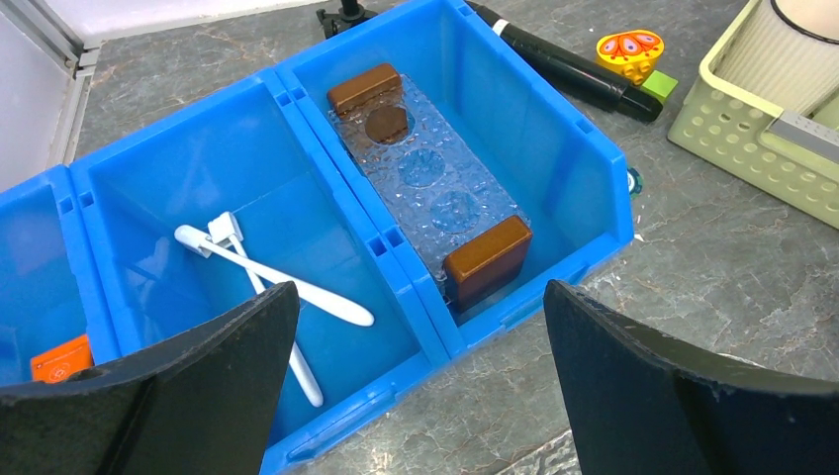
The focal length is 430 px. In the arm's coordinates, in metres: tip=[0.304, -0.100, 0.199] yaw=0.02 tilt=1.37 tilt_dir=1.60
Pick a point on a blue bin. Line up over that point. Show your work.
Blue bin: at (557, 165)
Where the gripper would land: (438, 365)
Gap right in the picture ≈ 0.090 m
Gap up in the picture ≈ 0.136 m
Picture right, in the arm's axes = (cos(yaw), sin(yaw)) = (cos(0.02), sin(0.02)) = (1.000, 0.020)
Picture up, in the arm's axes = (-sin(yaw), cos(yaw)) = (-0.020, 1.000)
Move = gap right × picture right + gap up × picture up = 0.090 × (1.000, 0.020) + 0.136 × (-0.020, 1.000) = (0.087, 0.138) m
Goal = tip + move = (0.304, -0.100) + (0.087, 0.138) = (0.391, 0.038) m
Distance to move = √(0.087² + 0.138²) = 0.163 m
Lined up already (within 0.02 m)? 0.163 ≥ 0.02, so no
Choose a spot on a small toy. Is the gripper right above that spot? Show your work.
Small toy: at (630, 49)
Where the gripper would land: (438, 365)
Gap right in the picture ≈ 0.188 m
Gap up in the picture ≈ 0.289 m
Picture right, in the arm's axes = (cos(yaw), sin(yaw)) = (cos(0.02), sin(0.02)) = (1.000, 0.020)
Picture up, in the arm's axes = (-sin(yaw), cos(yaw)) = (-0.020, 1.000)
Move = gap right × picture right + gap up × picture up = 0.188 × (1.000, 0.020) + 0.289 × (-0.020, 1.000) = (0.182, 0.293) m
Goal = tip + move = (0.304, -0.100) + (0.182, 0.293) = (0.486, 0.193) m
Distance to move = √(0.182² + 0.293²) = 0.345 m
Lined up (within 0.02 m)? 0.345 ≥ 0.02, so no
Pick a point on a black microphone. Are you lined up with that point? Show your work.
Black microphone: at (575, 74)
Where the gripper would land: (438, 365)
Gap right in the picture ≈ 0.133 m
Gap up in the picture ≈ 0.267 m
Picture right, in the arm's axes = (cos(yaw), sin(yaw)) = (cos(0.02), sin(0.02)) = (1.000, 0.020)
Picture up, in the arm's axes = (-sin(yaw), cos(yaw)) = (-0.020, 1.000)
Move = gap right × picture right + gap up × picture up = 0.133 × (1.000, 0.020) + 0.267 × (-0.020, 1.000) = (0.128, 0.270) m
Goal = tip + move = (0.304, -0.100) + (0.128, 0.270) = (0.432, 0.170) m
Distance to move = √(0.128² + 0.270²) = 0.299 m
Lined up (within 0.02 m)? 0.299 ≥ 0.02, so no
